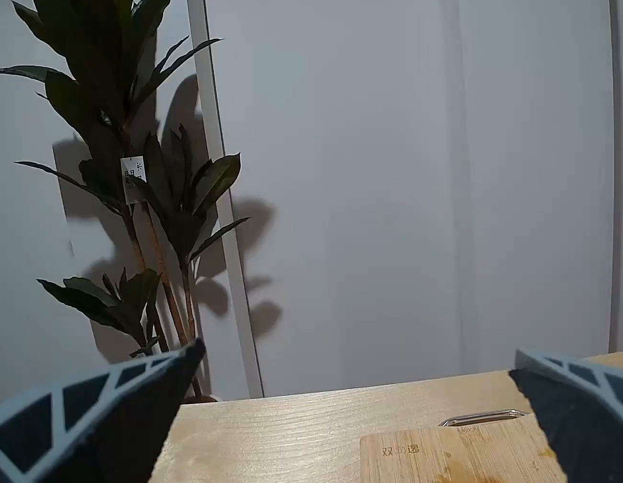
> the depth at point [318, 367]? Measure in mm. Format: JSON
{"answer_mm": 1816}
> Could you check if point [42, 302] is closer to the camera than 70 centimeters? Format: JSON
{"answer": false}
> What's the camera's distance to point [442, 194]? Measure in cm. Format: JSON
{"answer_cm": 162.5}
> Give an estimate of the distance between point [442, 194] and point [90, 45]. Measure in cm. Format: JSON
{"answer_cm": 117.1}
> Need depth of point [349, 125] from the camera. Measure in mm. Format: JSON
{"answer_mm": 1584}
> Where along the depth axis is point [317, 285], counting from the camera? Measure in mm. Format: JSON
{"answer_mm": 1732}
